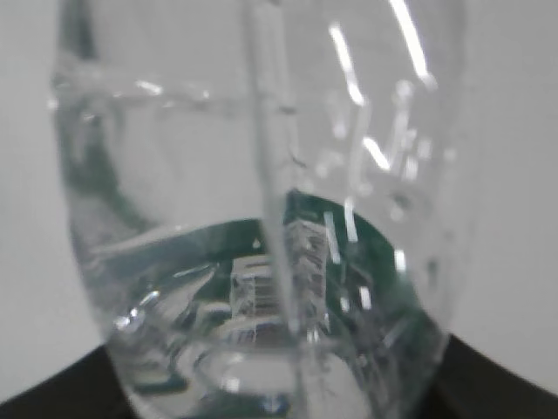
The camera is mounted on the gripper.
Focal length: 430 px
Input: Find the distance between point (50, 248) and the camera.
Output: Looks like 35.2 cm.
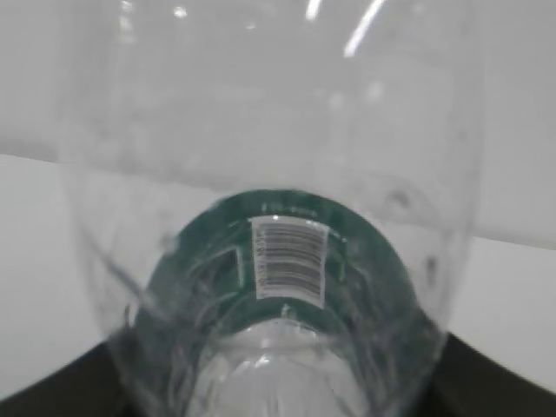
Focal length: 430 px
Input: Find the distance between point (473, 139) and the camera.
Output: Looks like 36.6 cm.
